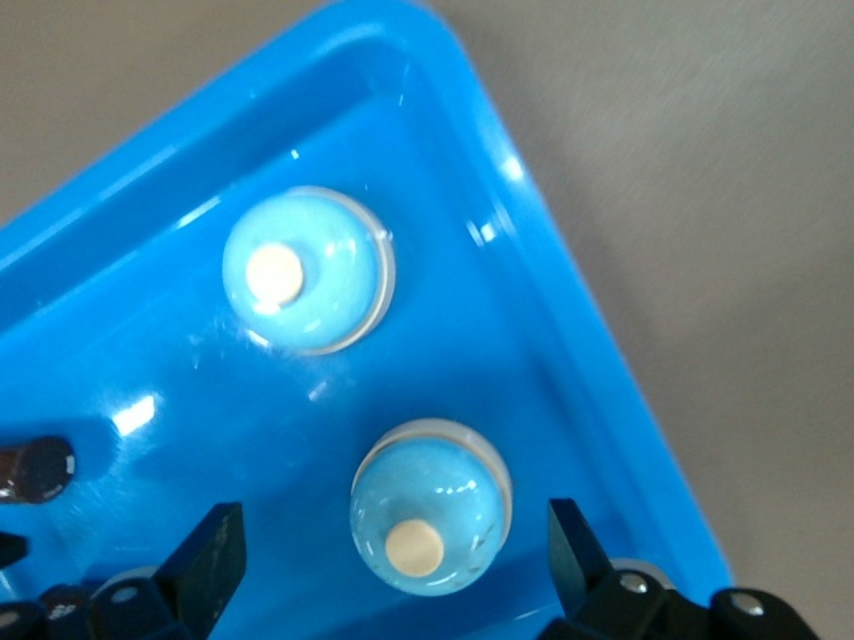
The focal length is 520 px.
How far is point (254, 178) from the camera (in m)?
0.211
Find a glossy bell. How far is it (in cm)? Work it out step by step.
Position in the image: (431, 503)
Endpoints: (385, 582), (475, 432)
Apparent span = √((475 - 385)² + (582 - 432)²) = 175 px
True span ≈ 6.1 cm
Distance = focal length × true span / apparent span = 520 × 6.1 / 175 = 18.1 cm
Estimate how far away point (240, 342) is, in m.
0.220
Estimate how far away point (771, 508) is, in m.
0.196
